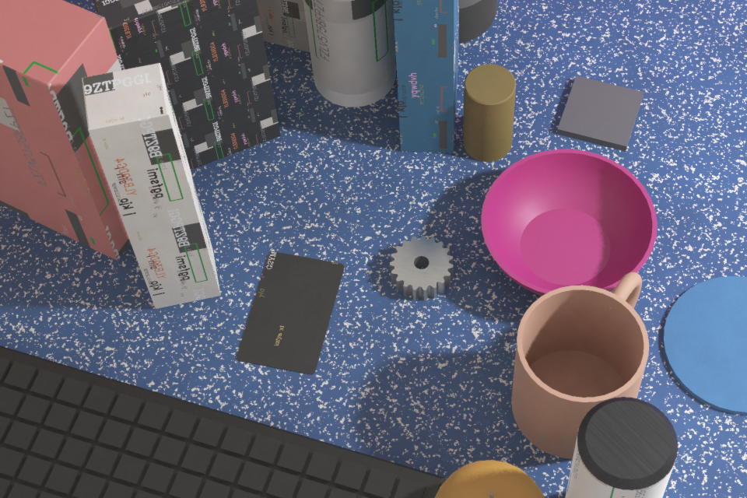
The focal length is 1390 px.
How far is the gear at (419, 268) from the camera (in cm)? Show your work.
Actual size ~ 4.2 cm
Edges: (390, 268), (453, 268)
Apparent size = 453 - 390 = 63 px
Depth = focal length * actual size / apparent size = 1390 * 4.2 / 63 = 92.7 cm
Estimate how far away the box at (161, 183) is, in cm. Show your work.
Actual size ~ 4.8 cm
Edges: (113, 197), (191, 175)
Apparent size = sqrt((191 - 113)**2 + (197 - 175)**2) = 81 px
Depth = focal length * actual size / apparent size = 1390 * 4.8 / 81 = 82.4 cm
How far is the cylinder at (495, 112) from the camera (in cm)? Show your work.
Actual size ~ 3.4 cm
Edges: (464, 112), (514, 113)
Apparent size = sqrt((514 - 464)**2 + (113 - 112)**2) = 50 px
Depth = focal length * actual size / apparent size = 1390 * 3.4 / 50 = 94.5 cm
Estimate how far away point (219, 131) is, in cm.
98.1
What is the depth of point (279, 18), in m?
1.030
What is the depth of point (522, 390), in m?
0.841
